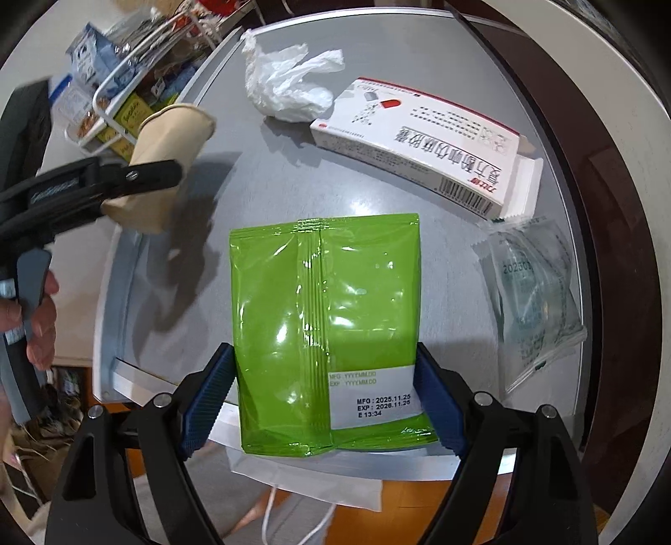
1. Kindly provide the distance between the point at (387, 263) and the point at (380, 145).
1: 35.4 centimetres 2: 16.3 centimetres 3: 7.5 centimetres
3
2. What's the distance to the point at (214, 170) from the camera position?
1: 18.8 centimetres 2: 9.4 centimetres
1
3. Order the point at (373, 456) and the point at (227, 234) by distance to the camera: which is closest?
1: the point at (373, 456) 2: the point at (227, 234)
1
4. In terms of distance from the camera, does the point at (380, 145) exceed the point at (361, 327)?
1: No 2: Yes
2
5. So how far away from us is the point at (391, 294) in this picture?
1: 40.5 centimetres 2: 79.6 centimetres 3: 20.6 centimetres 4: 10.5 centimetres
4
